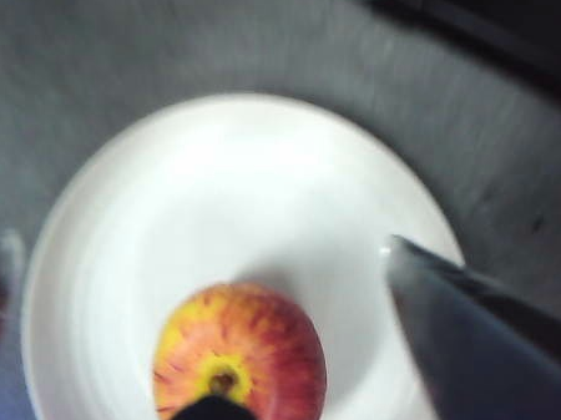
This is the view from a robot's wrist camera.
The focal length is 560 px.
- Please say distance from gripper finger tip until the apple. (Unit: cm) Leave out the unit.
= 8.5
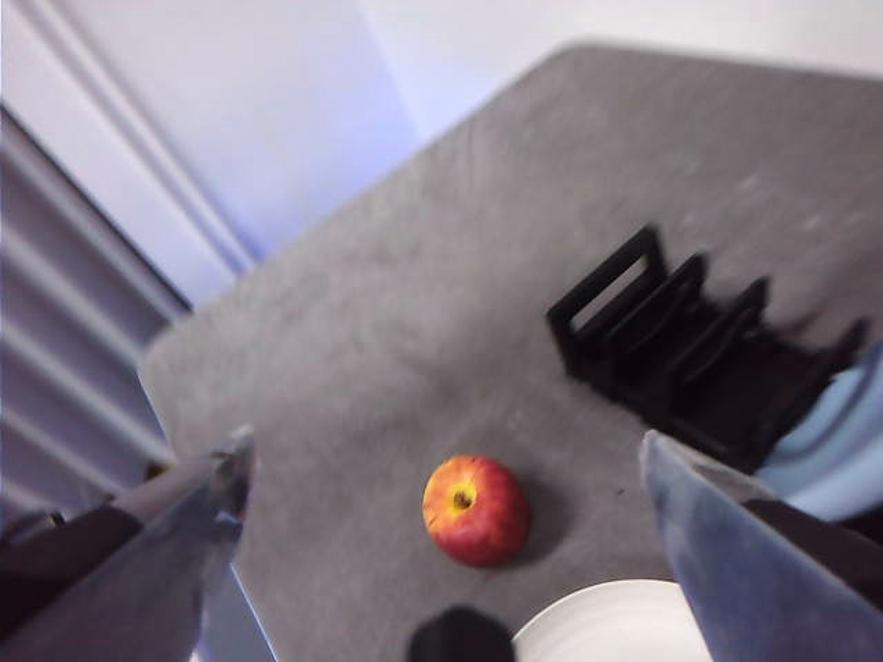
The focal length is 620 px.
- Please say distance from gripper finger tip until the apple. (Unit: cm) Leave out the unit.
= 28.1
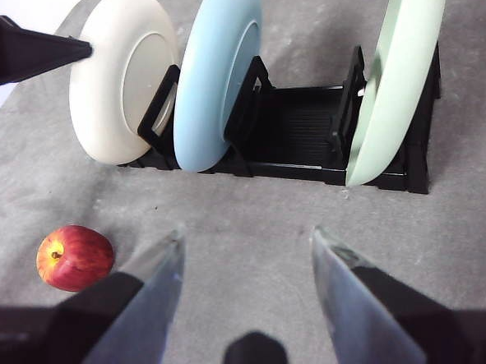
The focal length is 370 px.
- Please say distance from gripper finger tip until the light blue plate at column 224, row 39. (Unit: cm) Leave out the unit.
= 19.7
